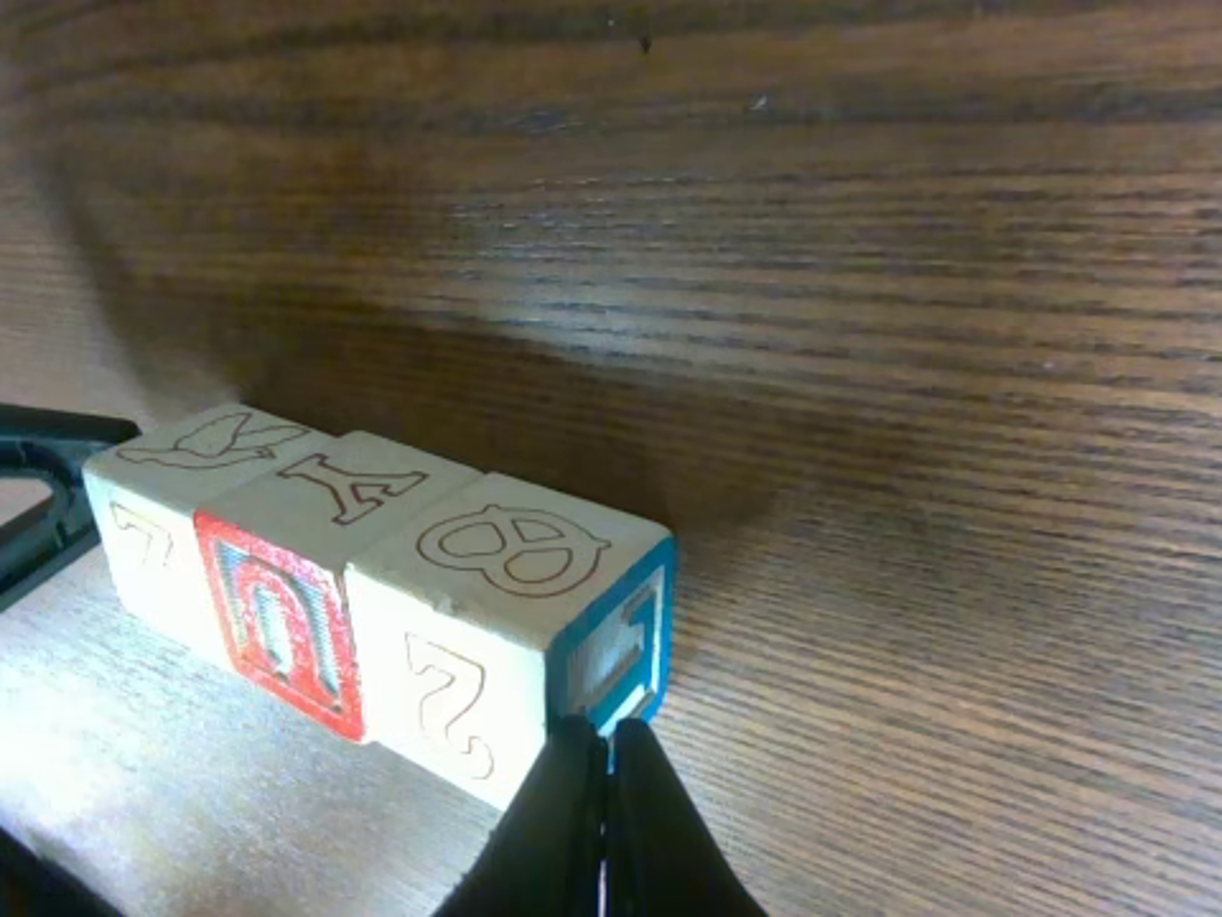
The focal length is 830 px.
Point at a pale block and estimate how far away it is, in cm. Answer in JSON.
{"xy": [512, 597], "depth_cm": 9.5}
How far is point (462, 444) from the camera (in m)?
0.126
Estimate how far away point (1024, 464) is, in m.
0.083
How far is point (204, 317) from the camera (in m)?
0.149
